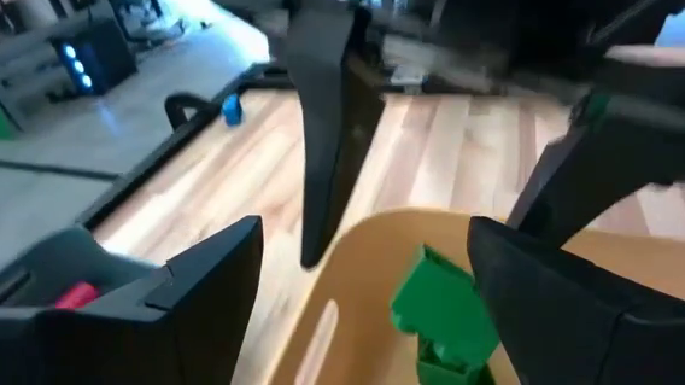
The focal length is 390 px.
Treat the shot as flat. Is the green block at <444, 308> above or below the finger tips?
below
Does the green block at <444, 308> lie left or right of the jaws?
right
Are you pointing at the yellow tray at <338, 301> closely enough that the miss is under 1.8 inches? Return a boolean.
false
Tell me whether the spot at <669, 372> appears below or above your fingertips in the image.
below
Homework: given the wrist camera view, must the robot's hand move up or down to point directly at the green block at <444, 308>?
down
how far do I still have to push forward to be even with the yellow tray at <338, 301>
around 4.1 inches
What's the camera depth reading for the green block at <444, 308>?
around 4.8 inches
